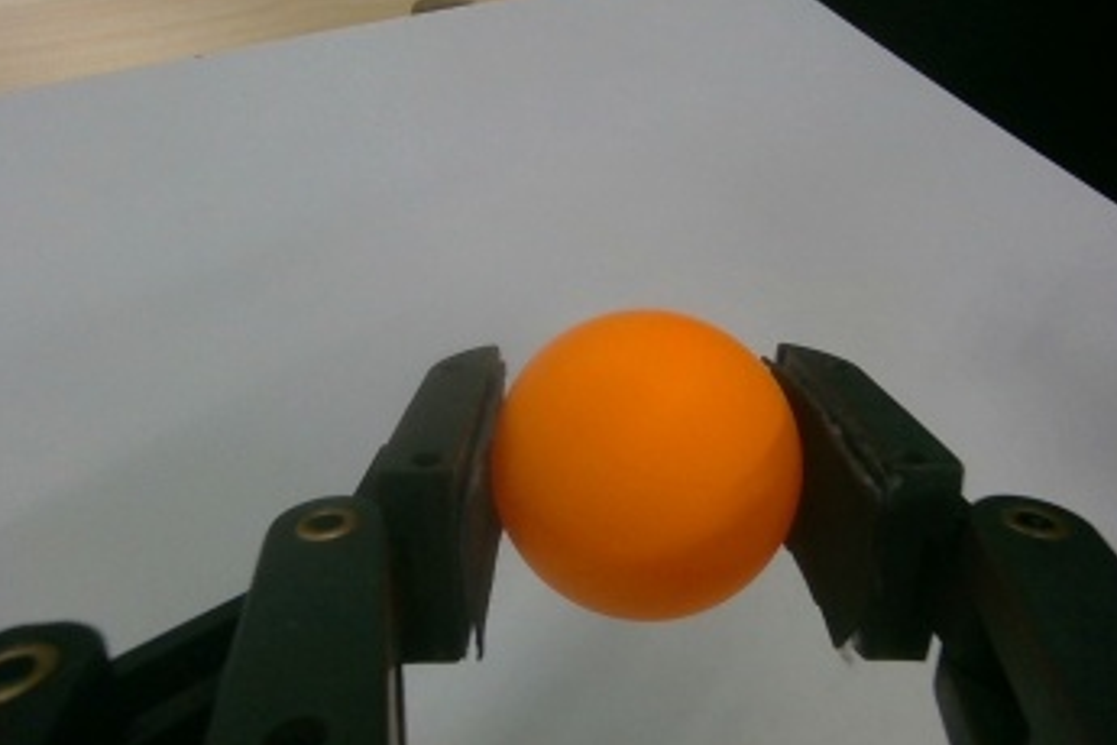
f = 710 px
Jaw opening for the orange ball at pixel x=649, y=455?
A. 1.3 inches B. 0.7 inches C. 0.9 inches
A
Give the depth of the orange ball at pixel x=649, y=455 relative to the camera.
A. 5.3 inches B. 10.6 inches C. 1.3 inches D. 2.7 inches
D
